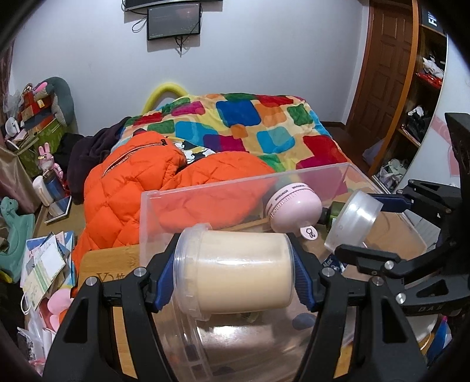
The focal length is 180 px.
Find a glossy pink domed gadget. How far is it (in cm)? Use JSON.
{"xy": [294, 210], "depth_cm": 17.0}
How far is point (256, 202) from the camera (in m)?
0.188
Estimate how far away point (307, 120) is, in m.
0.648
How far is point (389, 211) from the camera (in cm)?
13.3
